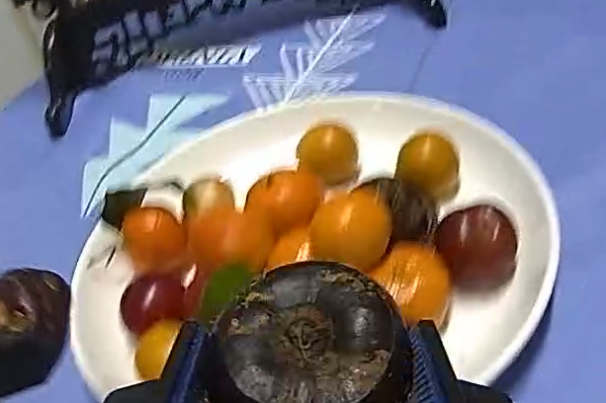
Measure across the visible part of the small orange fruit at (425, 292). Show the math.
Physical span ≈ 4.0 cm
Edges: (390, 248), (445, 317)
Span in the image = √((445 − 390)² + (317 − 248)²) = 88 px
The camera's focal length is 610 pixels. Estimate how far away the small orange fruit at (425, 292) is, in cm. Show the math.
Depth = focal length × physical span / span in the image = 610 × 4.0 / 88 = 27.7 cm
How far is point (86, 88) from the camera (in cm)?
60.3
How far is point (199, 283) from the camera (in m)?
0.295
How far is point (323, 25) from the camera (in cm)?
60.3
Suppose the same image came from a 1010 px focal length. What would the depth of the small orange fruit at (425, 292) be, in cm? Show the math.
Depth = focal length × physical span / span in the image = 1010 × 4.0 / 88 = 45.9 cm
